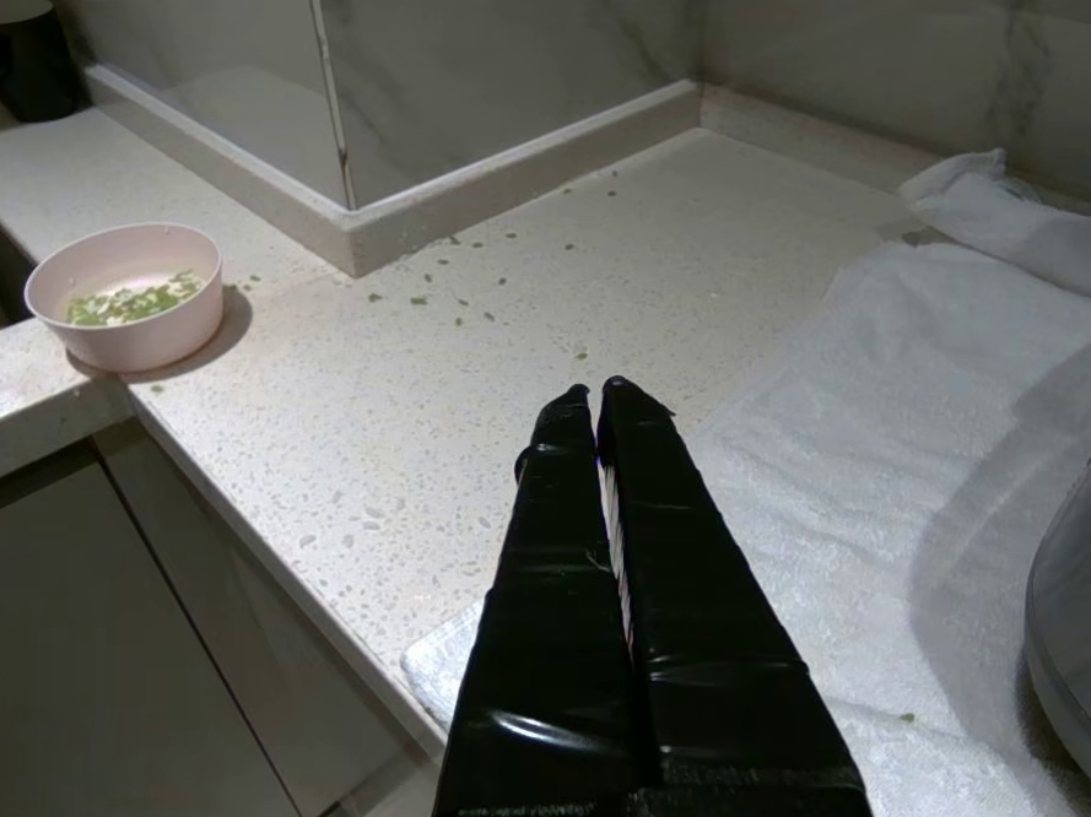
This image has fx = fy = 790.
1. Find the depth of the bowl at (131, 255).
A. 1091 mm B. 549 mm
B
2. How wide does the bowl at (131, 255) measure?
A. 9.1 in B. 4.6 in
B
